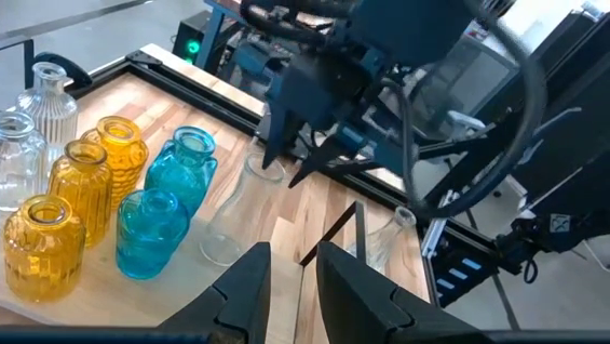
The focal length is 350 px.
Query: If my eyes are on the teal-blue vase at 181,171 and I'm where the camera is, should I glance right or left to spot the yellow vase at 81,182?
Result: left
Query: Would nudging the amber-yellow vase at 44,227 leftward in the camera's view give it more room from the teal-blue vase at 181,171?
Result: yes
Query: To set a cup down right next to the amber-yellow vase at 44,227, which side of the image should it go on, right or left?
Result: left
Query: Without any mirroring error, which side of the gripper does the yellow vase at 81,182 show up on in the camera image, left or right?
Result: left
